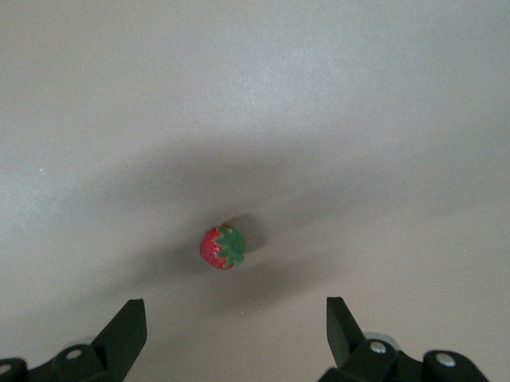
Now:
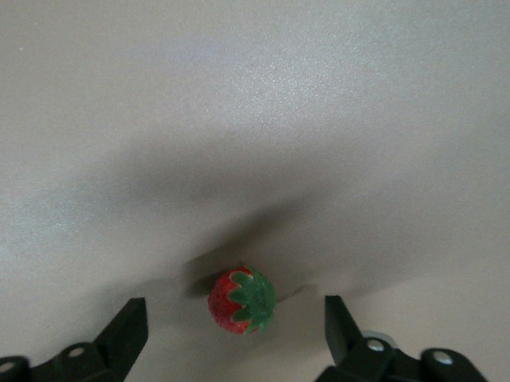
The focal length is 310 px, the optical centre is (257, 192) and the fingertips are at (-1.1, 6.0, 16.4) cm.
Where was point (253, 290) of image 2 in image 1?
[231, 239]
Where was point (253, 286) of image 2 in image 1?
[231, 236]
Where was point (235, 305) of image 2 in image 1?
[219, 247]
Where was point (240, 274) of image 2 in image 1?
[223, 228]
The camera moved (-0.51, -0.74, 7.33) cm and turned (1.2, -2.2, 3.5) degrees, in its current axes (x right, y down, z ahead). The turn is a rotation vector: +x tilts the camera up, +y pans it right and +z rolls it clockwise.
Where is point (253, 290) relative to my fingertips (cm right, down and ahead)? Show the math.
In image 1: (231, 239)
Lens distortion: small
Without the rotation = (231, 239) rotated by (-1.2, 2.2, -3.5) degrees = (246, 247)
Parallax in y = 247 - 290 = -43 px
Pixels from centre = 247 - 192 = 55 px
Depth = (focal length · move down - pixels from centre · move ahead) / parallax = (310 · (-0.74) - 55 · 7.33) / (-43) = (-229.4 - 403.15) / (-43) = -632.55 / (-43) = 14.7 cm
Right of the camera = (x - centre x) · depth / focal length = (253 - 257) · 14.7 / 310 = -0.2 cm
Down from the camera = (y - centre y) · depth / focal length = (290 - 192) · 14.7 / 310 = 4.6 cm
From the fingertips = (right, down, depth) - fingertips = (-0.2, 4.6, 14.7) - (-1.1, 6.0, 16.4) = (0.9, -1.4, -1.7) cm
Is that point where the fingertips would close? maybe
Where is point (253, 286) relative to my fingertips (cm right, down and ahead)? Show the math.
In image 1: (231, 236)
Lens distortion: small
Without the rotation = (231, 236) rotated by (-1.2, 2.2, -3.5) degrees = (246, 244)
Parallax in y = 244 - 286 = -42 px
Pixels from centre = 244 - 192 = 52 px
Depth = (focal length · move down - pixels from centre · move ahead) / parallax = (310 · (-0.74) - 52 · 7.33) / (-42) = (-229.4 - 381.16) / (-42) = -610.56 / (-42) = 14.5 cm
Right of the camera = (x - centre x) · depth / focal length = (253 - 257) · 14.5 / 310 = -0.2 cm
Down from the camera = (y - centre y) · depth / focal length = (286 - 192) · 14.5 / 310 = 4.4 cm
From the fingertips = (right, down, depth) - fingertips = (-0.2, 4.4, 14.5) - (-1.1, 6.0, 16.4) = (0.9, -1.6, -1.9) cm
Is that point where the fingertips would close? maybe
